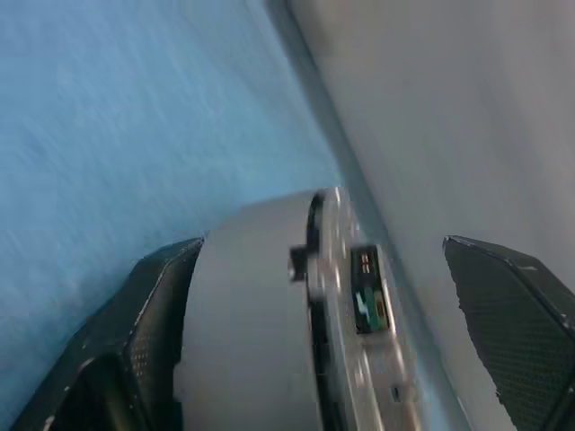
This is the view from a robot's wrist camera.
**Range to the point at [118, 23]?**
12.3 cm

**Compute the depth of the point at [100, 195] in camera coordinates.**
9.1 cm

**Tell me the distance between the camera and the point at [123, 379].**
6.0 cm

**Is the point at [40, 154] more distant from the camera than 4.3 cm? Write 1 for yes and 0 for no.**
1

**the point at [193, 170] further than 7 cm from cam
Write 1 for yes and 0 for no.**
1

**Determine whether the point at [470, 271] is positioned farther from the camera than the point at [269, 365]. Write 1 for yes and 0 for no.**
1

